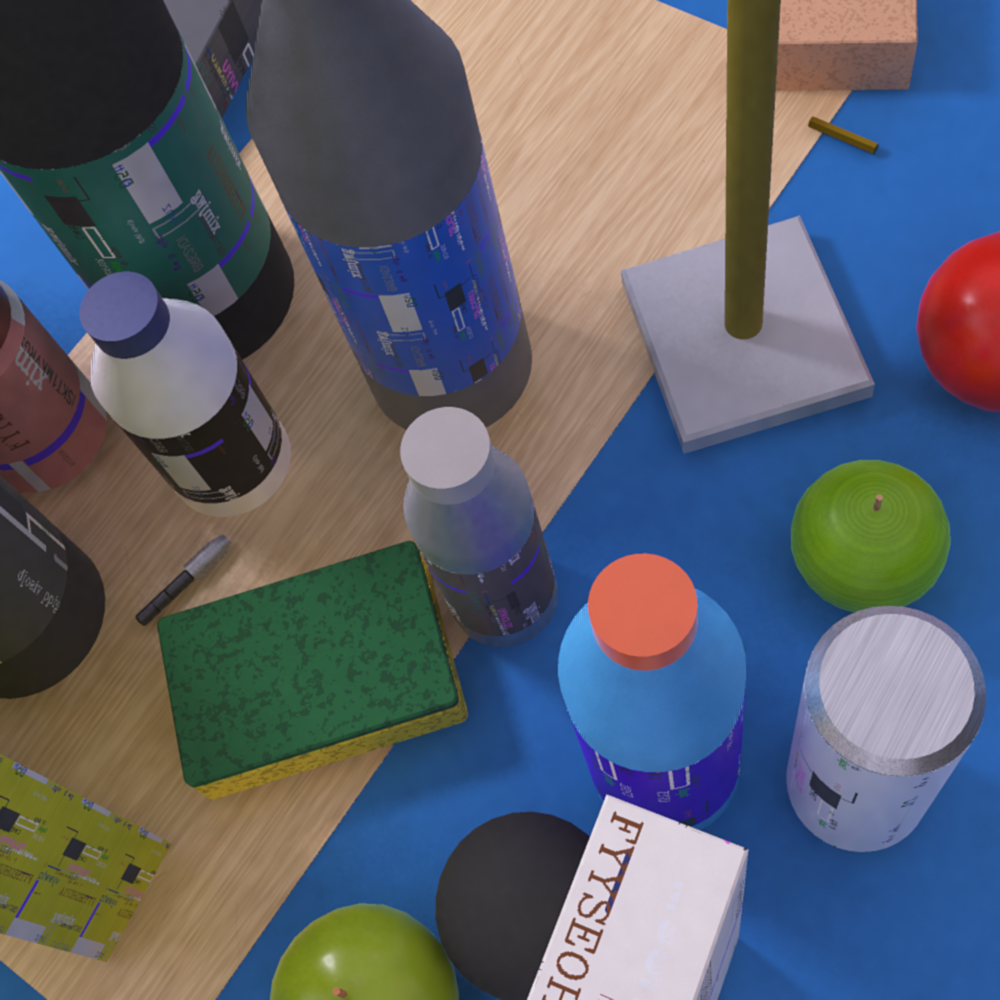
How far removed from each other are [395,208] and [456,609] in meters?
0.164

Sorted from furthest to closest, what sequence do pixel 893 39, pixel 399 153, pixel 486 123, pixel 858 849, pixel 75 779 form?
pixel 486 123 > pixel 893 39 > pixel 75 779 > pixel 858 849 > pixel 399 153

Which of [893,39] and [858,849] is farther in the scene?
[893,39]

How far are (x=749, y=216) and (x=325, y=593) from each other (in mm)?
224

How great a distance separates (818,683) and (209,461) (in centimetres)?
27.5

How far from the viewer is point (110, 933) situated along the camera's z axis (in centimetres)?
54.4

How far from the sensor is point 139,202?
544mm

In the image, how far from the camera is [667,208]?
25.90 inches

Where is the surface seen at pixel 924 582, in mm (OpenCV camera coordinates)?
(161, 31, 530)

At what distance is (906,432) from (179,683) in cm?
32.1

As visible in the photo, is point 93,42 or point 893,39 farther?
point 893,39

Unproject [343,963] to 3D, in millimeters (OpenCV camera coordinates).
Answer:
(-54, 159, 479)

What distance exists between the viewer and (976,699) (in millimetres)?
414

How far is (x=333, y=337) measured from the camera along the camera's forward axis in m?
0.655

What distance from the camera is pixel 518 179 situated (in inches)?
26.64

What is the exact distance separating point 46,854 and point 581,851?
0.184 meters

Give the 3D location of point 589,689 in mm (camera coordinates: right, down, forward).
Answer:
(27, 57, 417)

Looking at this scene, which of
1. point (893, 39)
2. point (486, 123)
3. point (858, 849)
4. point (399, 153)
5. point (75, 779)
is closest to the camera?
point (399, 153)

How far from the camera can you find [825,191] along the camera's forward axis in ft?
2.135

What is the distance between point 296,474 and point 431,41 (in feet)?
0.766

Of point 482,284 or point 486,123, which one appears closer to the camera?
point 482,284

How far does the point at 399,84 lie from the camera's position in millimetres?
441

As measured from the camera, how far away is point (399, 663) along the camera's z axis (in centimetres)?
55.3
